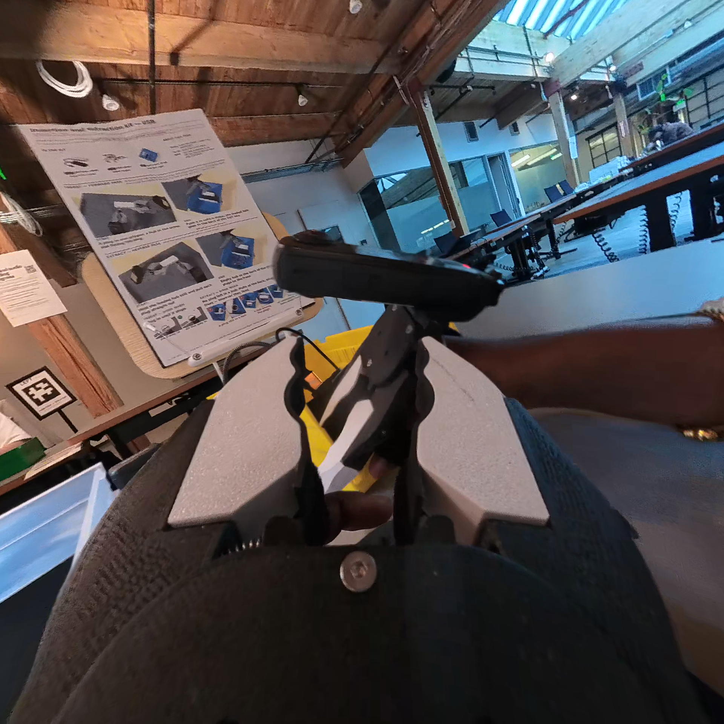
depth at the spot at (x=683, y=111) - 4.98 m
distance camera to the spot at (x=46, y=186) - 3.76 m
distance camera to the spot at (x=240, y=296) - 0.54 m
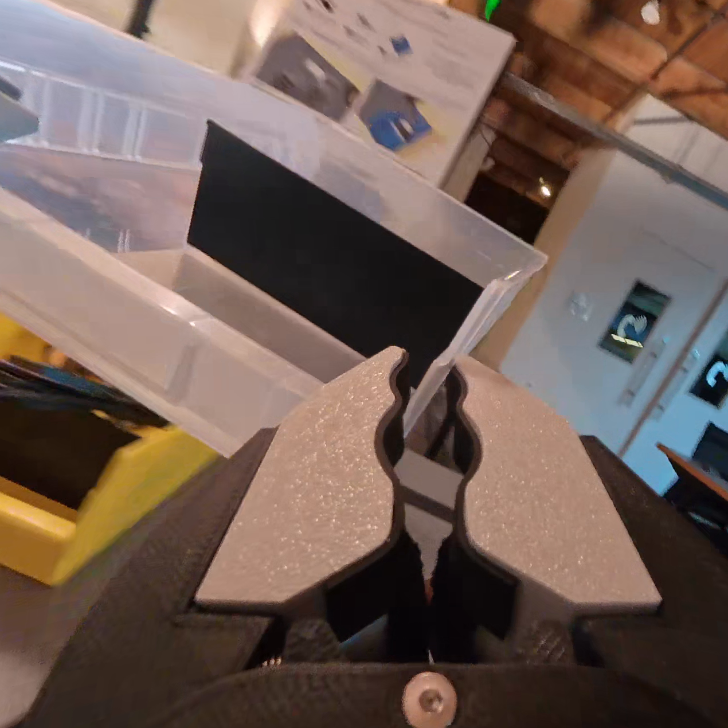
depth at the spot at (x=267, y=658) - 0.06 m
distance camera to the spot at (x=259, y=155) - 0.26 m
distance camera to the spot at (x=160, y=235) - 0.29 m
